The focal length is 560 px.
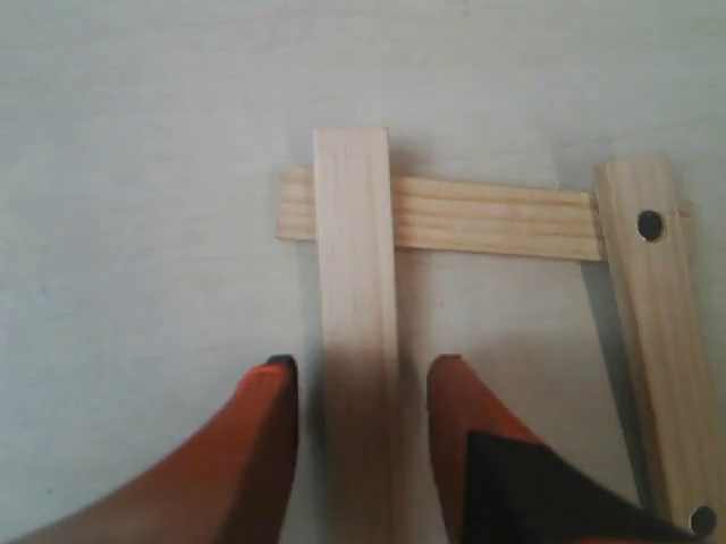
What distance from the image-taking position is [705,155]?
162 mm

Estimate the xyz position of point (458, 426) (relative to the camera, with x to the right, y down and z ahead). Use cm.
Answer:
(1.7, 3.1, 9.6)

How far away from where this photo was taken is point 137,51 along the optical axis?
0.451 ft

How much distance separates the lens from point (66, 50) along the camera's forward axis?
0.441 ft

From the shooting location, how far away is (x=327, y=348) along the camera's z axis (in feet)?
0.41

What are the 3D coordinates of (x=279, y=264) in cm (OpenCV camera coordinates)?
(-2.0, 0.4, 13.7)

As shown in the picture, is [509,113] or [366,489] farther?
[509,113]

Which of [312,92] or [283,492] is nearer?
[283,492]

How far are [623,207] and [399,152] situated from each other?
0.192 ft

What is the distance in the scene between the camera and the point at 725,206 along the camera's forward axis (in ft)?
0.53

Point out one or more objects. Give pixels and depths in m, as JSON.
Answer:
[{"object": "holed stick", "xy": [651, 330], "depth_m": 0.139}, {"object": "table", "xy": [136, 101], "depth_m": 0.136}]

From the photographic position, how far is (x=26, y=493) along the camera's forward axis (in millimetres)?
120

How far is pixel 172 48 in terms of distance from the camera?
0.14m

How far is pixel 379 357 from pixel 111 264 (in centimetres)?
6.5

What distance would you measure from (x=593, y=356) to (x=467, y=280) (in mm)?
39

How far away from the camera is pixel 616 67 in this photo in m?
0.16

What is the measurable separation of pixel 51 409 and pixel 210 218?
0.05 metres

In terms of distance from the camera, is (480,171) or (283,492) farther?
(480,171)
